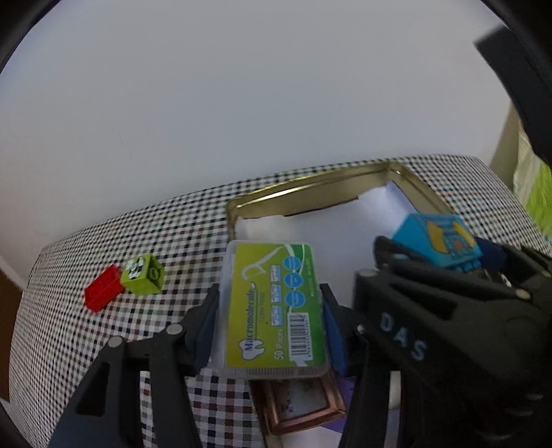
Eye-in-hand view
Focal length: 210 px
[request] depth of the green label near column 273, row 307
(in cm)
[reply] 9.7 cm
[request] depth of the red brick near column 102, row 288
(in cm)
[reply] 19.0 cm
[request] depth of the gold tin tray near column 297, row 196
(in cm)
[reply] 21.7 cm
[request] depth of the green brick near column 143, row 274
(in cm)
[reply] 18.0 cm
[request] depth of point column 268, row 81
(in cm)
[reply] 20.1 cm
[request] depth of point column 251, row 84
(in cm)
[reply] 20.2 cm
